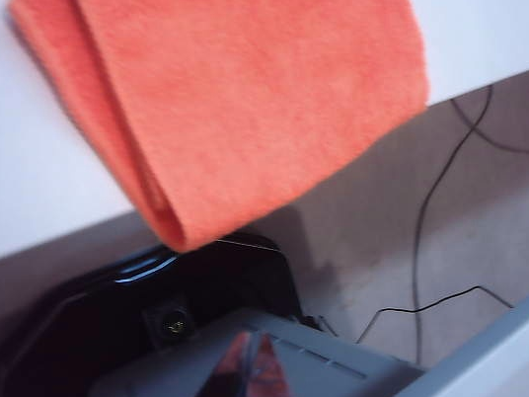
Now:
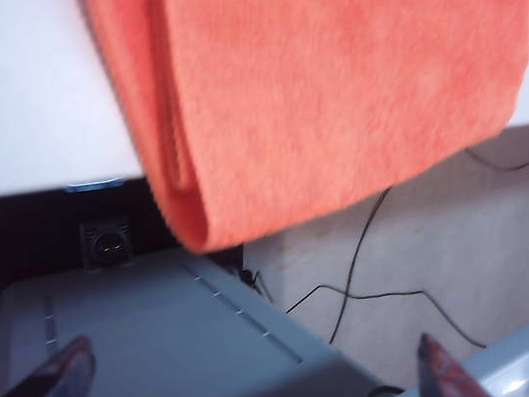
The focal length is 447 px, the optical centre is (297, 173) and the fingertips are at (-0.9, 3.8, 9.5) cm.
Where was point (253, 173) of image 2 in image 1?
[211, 185]
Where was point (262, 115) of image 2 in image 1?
[207, 142]
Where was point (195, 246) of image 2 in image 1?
[179, 247]
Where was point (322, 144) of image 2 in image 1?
[263, 152]
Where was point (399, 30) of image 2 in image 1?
[301, 56]
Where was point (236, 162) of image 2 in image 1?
[195, 180]
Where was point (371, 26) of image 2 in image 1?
[277, 59]
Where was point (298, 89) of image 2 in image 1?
[231, 118]
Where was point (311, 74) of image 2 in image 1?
[239, 105]
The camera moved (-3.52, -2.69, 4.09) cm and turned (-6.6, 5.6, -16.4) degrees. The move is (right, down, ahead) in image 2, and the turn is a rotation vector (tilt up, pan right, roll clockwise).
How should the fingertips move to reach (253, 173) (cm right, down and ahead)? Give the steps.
Same point in image 1: (211, 185)
Lens distortion: small
Corrected for the turn = (211, 185) rotated by (6.6, -5.6, 16.4) degrees = (172, 102)
Disparity in x = 172 − 253 = -81 px
Pixels from centre = 172 − 297 = -125 px
Depth = (focal length × move right − pixels from centre × move ahead) ÷ disparity = (447 × (-3.52) − (-125) × 4.09) ÷ (-81) = (-1573.44 − (-511.25)) ÷ (-81) = -1062.19 ÷ (-81) = 13.1 cm
Right of the camera = (x − centre x) × depth ÷ focal length = (253 − 297) × 13.1 ÷ 447 = -1.3 cm
Down from the camera = (y − centre y) × depth ÷ focal length = (173 − 173) × 13.1 ÷ 447 = 0.0 cm
Offset = (right, down, depth) − fingertips = (-1.3, 0.0, 13.1) − (-0.9, 3.8, 9.5) = (-0.4, -3.8, 3.6) cm
If I closed now, would that point be between the fingertips? no
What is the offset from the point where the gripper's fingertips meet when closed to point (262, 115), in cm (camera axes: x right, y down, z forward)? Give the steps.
Same point in image 1: (207, 142)
Lens distortion: small
Corrected for the turn = (207, 142) rotated by (6.6, -5.6, 16.4) degrees = (180, 57)
Disparity in x = 180 − 262 = -82 px
Pixels from centre = 180 − 297 = -117 px
Depth = (focal length × move right − pixels from centre × move ahead) ÷ disparity = (447 × (-3.52) − (-117) × 4.09) ÷ (-82) = (-1573.44 − (-478.53)) ÷ (-82) = -1094.91 ÷ (-82) = 13.4 cm
Right of the camera = (x − centre x) × depth ÷ focal length = (262 − 297) × 13.4 ÷ 447 = -1.0 cm
Down from the camera = (y − centre y) × depth ÷ focal length = (115 − 173) × 13.4 ÷ 447 = -1.7 cm
Offset = (right, down, depth) − fingertips = (-1.0, -1.7, 13.4) − (-0.9, 3.8, 9.5) = (-0.1, -5.5, 3.9) cm
If I closed now, would that point be between the fingertips? no
